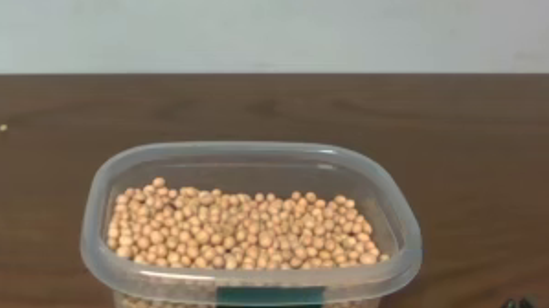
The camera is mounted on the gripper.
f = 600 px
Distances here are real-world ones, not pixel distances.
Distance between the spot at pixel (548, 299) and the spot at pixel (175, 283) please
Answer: Looks like 0.233 meters.
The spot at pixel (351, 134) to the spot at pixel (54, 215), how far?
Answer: Around 0.263 meters, point to point.
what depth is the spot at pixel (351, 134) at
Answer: Roughly 0.530 meters from the viewpoint.
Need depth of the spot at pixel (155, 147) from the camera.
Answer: 0.330 meters, roughly.
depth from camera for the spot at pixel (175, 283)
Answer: Approximately 0.246 meters.
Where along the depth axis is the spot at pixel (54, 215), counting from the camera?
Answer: Approximately 0.387 meters.
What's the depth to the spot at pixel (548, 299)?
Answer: The depth is 0.368 meters.
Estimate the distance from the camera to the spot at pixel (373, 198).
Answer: 0.325 meters.
